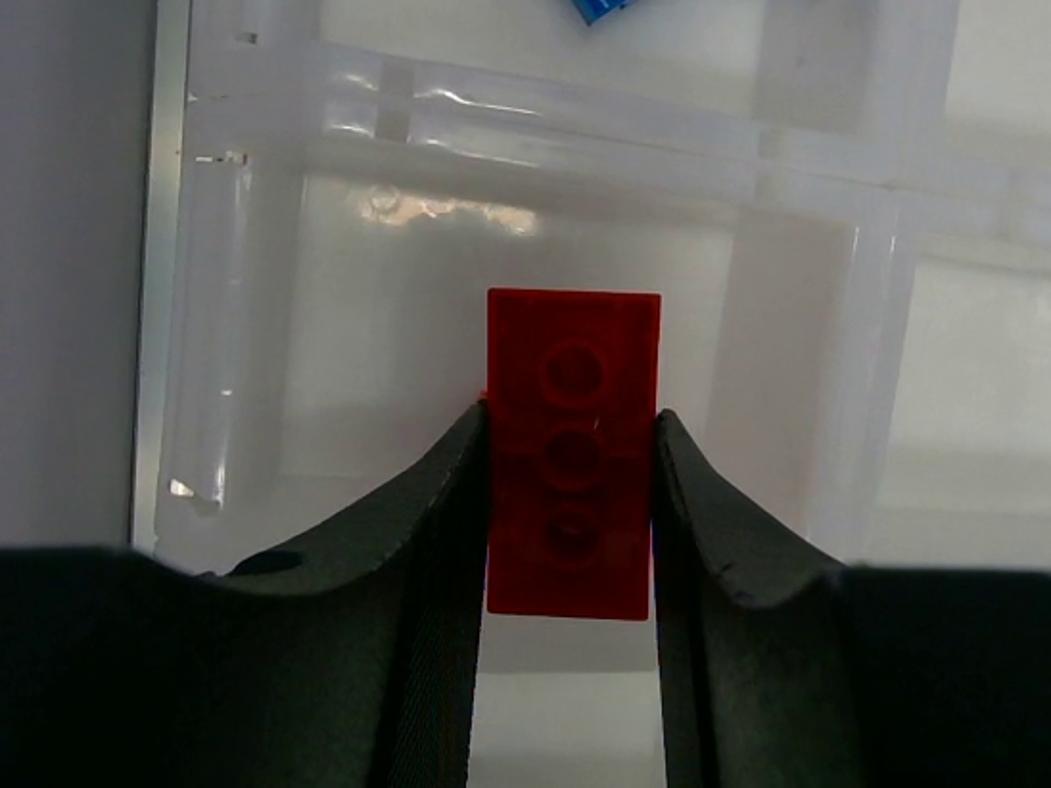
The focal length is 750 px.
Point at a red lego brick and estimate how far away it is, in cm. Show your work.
Position in the image: (572, 355)
Edges: (563, 615), (575, 291)
Apparent span = sqrt((575 - 563)**2 + (615 - 291)**2) = 324 px
Actual span ~ 6.0 cm
Depth = focal length * actual span / apparent span = 750 * 6.0 / 324 = 13.9 cm
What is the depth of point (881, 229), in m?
0.190
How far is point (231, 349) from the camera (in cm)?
19.4
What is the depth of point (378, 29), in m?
0.229
